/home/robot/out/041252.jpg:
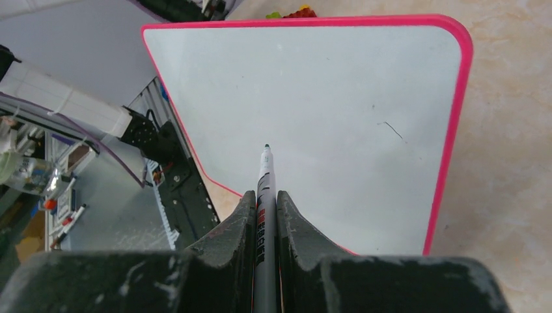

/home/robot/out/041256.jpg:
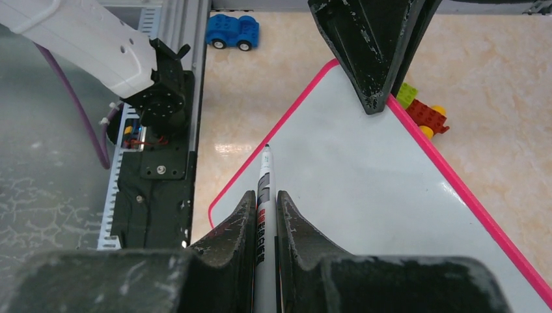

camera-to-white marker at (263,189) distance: 5.7 inches
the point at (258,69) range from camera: 20.4 inches
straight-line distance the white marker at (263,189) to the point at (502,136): 20.6 inches
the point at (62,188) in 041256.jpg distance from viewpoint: 16.9 inches
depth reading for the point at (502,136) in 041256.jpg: 19.0 inches
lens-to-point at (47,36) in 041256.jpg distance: 9.8 inches
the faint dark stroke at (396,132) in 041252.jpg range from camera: 9.0 inches
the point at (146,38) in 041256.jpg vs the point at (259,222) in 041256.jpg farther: the point at (146,38) in 041256.jpg
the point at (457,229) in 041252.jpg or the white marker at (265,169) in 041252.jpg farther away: the point at (457,229) in 041252.jpg
